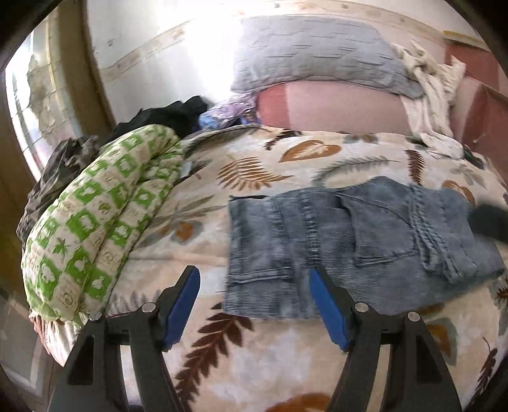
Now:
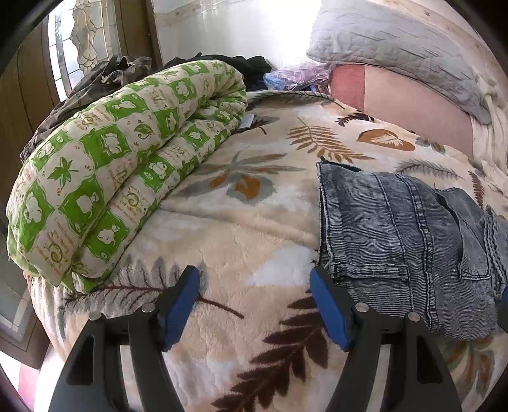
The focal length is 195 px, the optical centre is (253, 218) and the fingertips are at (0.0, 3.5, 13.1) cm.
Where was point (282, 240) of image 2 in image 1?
[204, 266]
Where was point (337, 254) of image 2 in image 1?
[232, 269]
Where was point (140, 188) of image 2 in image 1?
[112, 247]
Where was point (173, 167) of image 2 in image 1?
[132, 226]
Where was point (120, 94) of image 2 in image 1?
[82, 181]
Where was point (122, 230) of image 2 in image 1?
[107, 278]
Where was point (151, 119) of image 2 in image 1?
[108, 197]
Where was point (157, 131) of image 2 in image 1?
[114, 204]
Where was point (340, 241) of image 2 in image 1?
[236, 259]
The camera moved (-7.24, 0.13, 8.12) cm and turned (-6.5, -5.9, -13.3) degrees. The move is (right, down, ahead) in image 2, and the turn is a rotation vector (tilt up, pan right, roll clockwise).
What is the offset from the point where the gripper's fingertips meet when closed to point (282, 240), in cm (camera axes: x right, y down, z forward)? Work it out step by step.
Same point in image 1: (204, 266)
Lens distortion: small
Corrected for the turn = (204, 266) rotated by (6.5, 5.9, 13.3) degrees = (219, 233)
Disparity in x = 219 − 282 = -63 px
Pixels from centre = 219 − 253 = -34 px
Depth = (focal length × move right − pixels from centre × move ahead) ÷ disparity = (195 × (-7.24) − (-34) × 8.12) ÷ (-63) = (-1411.8 − (-276.08)) ÷ (-63) = -1135.72 ÷ (-63) = 18.0 cm
Right of the camera = (x − centre x) × depth ÷ focal length = (282 − 253) × 18.0 ÷ 195 = 2.7 cm
Down from the camera = (y − centre y) × depth ÷ focal length = (240 − 218) × 18.0 ÷ 195 = 2.0 cm
Offset = (right, down, depth) − fingertips = (2.7, 2.0, 18.0) − (0.0, 3.5, 13.1) = (2.7, -1.5, 4.9) cm
Between the fingers? no
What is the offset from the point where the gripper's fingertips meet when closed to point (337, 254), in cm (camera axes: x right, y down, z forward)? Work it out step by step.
Same point in image 1: (232, 269)
Lens distortion: too large to triangulate
Depth ≈ 13.3 cm
Right of the camera ≈ 6.2 cm
Down from the camera ≈ 2.7 cm
Offset = (right, down, depth) − fingertips = (6.2, 2.7, 13.3) − (0.0, 3.5, 13.1) = (6.2, -0.8, 0.2) cm
Between the fingers? no
